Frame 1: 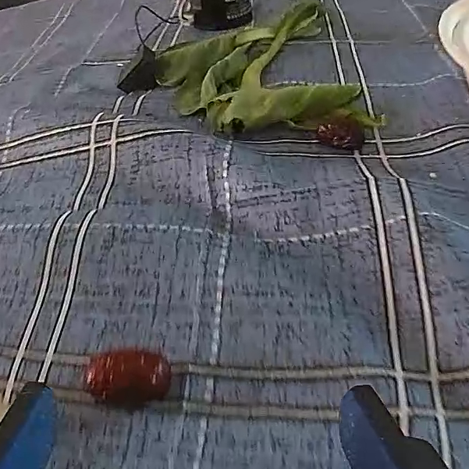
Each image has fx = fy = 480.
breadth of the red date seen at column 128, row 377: 0.9 inches
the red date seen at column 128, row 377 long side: 1.3 inches
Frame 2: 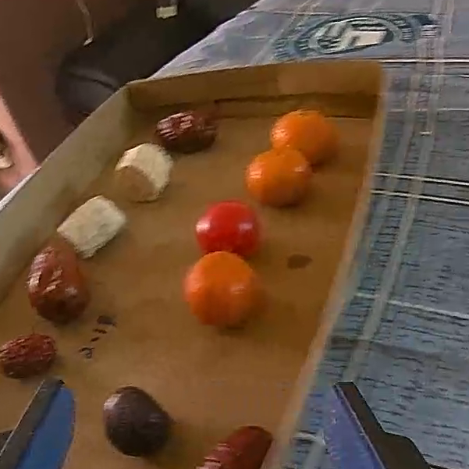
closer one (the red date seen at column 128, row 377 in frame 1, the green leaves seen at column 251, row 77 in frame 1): The red date
